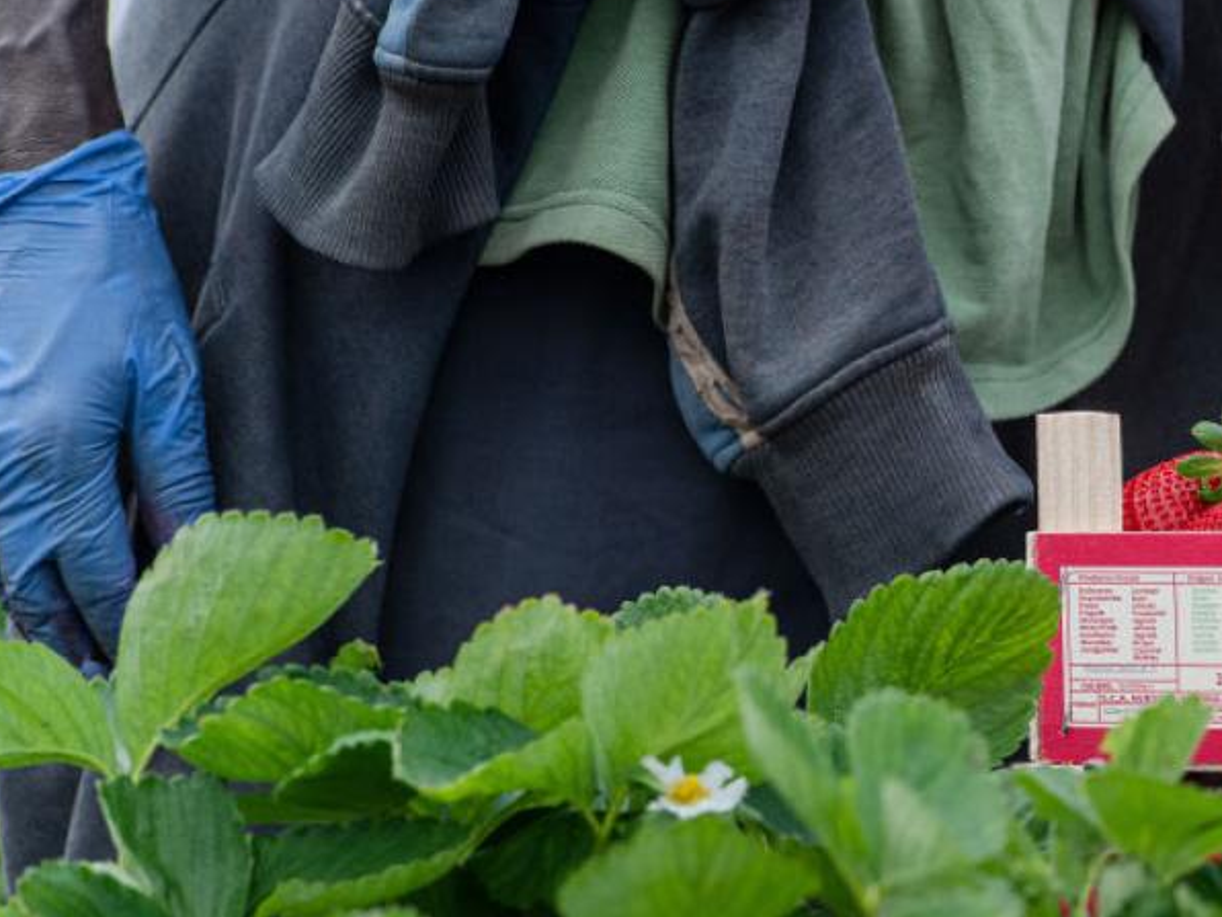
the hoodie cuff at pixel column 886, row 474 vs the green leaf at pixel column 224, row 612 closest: the green leaf
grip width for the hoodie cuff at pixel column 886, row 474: 9cm
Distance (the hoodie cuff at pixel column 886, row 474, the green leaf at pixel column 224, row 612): 47cm
